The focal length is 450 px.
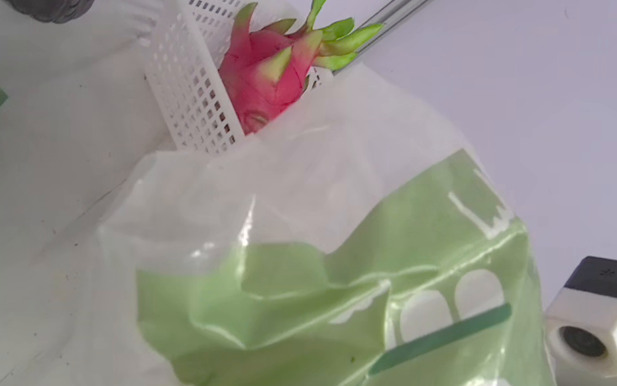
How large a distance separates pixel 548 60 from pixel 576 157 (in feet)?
0.489

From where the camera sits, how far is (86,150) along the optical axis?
38.6 cm

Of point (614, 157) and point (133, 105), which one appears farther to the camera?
point (614, 157)

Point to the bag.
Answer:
[287, 349]

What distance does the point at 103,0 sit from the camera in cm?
48.6

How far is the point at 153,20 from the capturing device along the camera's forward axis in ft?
1.774

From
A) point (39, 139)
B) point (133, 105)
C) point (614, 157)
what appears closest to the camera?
point (39, 139)

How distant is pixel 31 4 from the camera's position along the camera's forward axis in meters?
0.391

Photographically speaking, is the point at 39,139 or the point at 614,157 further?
the point at 614,157

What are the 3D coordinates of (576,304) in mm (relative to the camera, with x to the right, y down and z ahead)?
(127, 51, 211)

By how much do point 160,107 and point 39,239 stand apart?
0.649ft

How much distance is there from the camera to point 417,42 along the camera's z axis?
2.801ft

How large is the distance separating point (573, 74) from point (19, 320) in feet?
2.558

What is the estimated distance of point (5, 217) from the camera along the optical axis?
30.6 centimetres

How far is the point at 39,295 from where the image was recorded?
300mm

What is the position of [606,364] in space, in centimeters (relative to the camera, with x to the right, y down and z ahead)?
(14.0, 7.6, 20.6)

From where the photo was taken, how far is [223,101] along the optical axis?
1.295 feet

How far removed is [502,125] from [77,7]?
2.094ft
